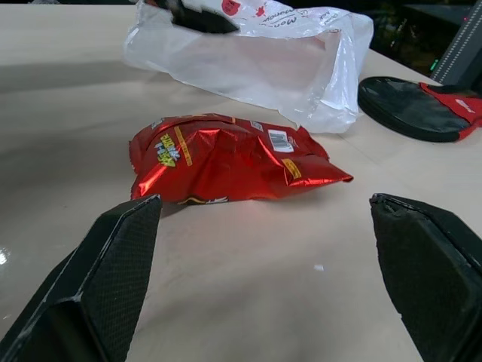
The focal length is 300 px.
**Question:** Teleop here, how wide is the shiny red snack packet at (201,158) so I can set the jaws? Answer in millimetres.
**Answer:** Approximately 77 mm.

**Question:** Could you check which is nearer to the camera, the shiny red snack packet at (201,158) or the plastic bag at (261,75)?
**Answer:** It's the shiny red snack packet.

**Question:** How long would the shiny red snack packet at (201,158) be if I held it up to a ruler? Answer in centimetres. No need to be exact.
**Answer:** Roughly 19 cm.

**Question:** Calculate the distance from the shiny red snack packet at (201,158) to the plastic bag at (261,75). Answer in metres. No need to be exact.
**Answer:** Around 0.21 m.

